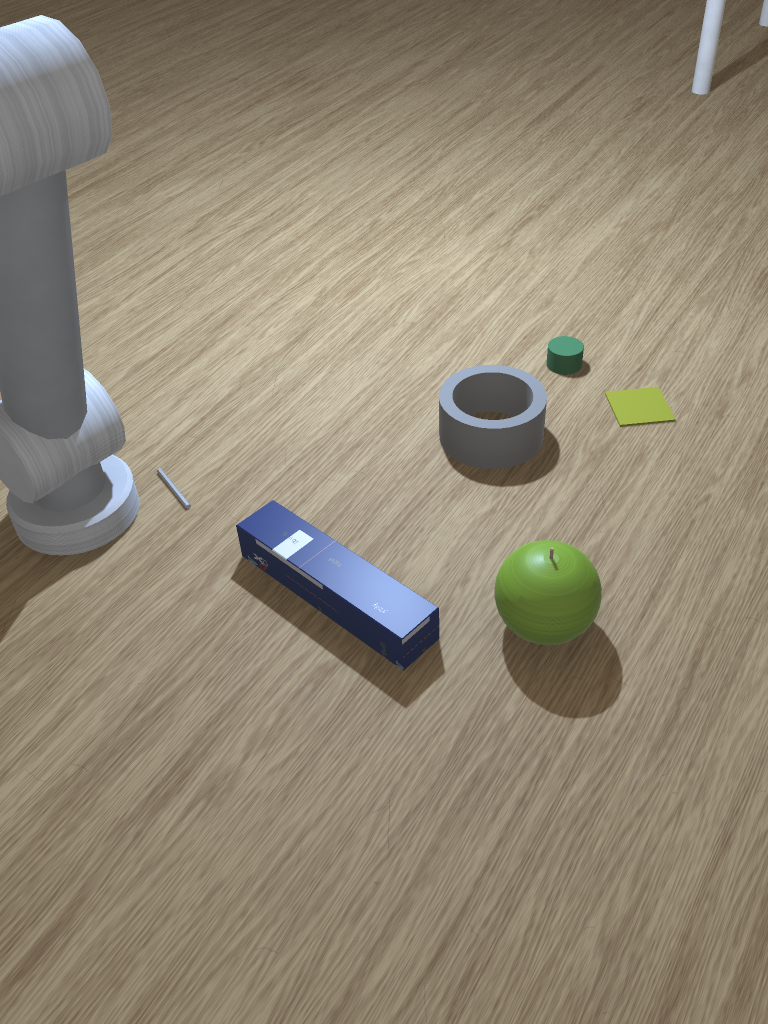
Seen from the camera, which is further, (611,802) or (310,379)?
(310,379)

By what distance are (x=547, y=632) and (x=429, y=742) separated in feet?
0.387

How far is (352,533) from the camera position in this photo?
0.852m

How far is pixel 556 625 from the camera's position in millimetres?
707

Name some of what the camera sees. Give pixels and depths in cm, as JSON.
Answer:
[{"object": "cylinder", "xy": [565, 355], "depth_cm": 99.7}]

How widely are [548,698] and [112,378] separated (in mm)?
601

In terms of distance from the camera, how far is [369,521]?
2.829 ft

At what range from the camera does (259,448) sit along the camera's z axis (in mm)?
945

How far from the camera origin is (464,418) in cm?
88.8

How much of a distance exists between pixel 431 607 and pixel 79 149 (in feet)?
1.295

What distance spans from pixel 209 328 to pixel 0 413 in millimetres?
377

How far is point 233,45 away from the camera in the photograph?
1852 mm

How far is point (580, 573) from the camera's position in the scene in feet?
2.333

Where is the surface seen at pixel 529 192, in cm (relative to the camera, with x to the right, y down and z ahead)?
(20.0, -44.0, 133.2)

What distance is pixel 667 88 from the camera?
1593 mm

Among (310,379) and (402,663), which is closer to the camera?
(402,663)

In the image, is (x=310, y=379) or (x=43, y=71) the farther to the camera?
(x=310, y=379)

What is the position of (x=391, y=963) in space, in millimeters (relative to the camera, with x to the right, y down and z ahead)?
(4, 270, 579)
